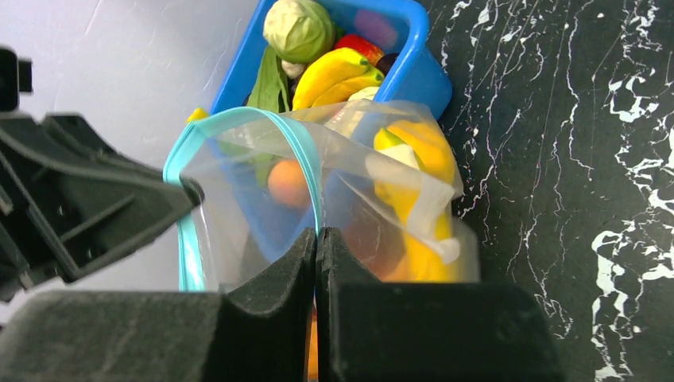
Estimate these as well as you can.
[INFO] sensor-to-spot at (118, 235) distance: 196 mm
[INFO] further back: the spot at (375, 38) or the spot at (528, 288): the spot at (375, 38)
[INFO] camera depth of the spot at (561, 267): 295 mm
